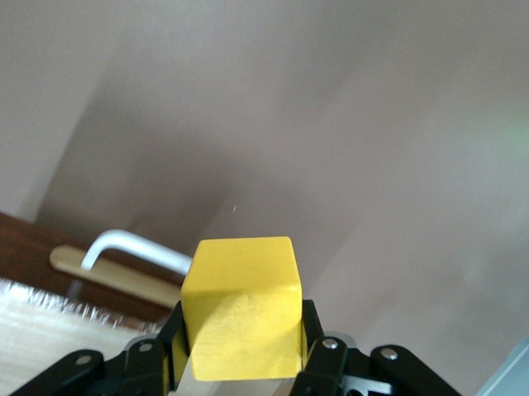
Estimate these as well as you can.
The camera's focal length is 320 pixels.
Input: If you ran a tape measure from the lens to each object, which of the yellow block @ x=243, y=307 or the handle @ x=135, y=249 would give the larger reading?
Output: the handle
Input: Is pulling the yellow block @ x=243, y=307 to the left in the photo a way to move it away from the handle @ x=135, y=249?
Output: no
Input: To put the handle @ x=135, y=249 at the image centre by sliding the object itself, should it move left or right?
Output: right
